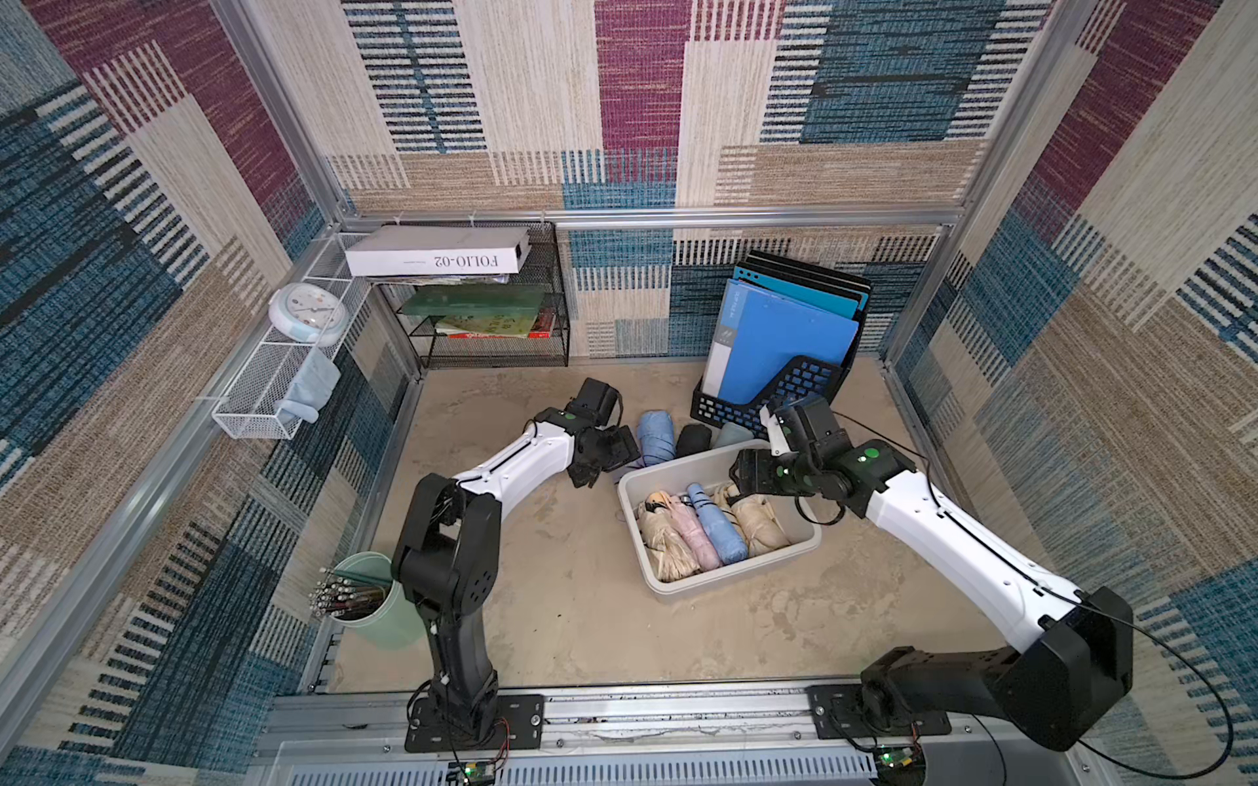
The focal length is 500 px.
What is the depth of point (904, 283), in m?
1.116
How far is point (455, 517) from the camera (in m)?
0.542
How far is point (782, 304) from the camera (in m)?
0.899
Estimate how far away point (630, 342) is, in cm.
123.5
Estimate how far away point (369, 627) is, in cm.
71.2
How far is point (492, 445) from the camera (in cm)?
106.8
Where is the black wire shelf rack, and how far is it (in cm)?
(517, 319), 103.8 cm
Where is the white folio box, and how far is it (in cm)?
(386, 249), 81.1 cm
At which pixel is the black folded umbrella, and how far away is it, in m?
(694, 437), 1.063 m
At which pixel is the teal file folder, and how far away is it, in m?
(845, 300), 0.897 m
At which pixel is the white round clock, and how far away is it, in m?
(316, 314), 0.770 m
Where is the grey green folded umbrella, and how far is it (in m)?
(730, 433), 1.051 m
